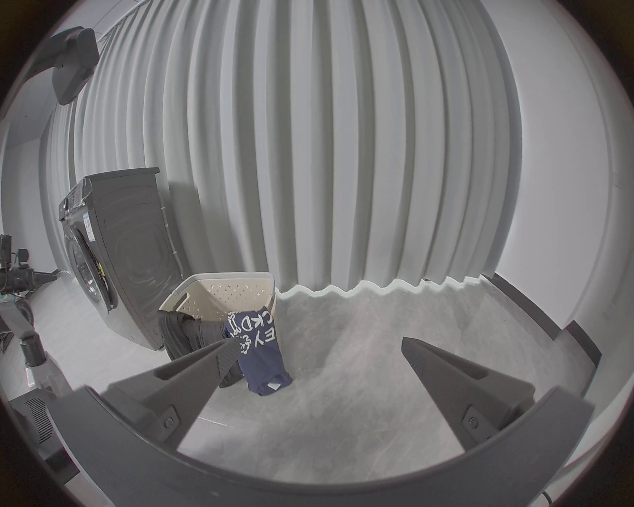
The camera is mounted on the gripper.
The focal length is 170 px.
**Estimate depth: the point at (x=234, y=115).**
25 in.

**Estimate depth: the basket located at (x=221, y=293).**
26 in.

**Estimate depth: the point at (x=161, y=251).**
27 in.

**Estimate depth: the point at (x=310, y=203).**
33 in.

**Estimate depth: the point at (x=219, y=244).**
37 in.

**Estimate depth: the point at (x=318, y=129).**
27 in.

